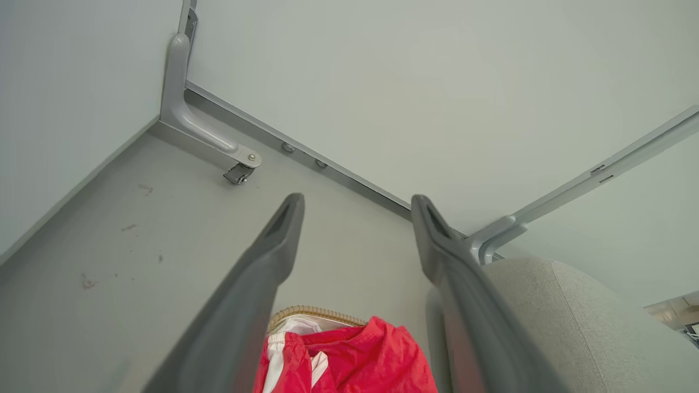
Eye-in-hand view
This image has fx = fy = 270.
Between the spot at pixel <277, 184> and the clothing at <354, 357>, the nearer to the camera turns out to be the clothing at <354, 357>.
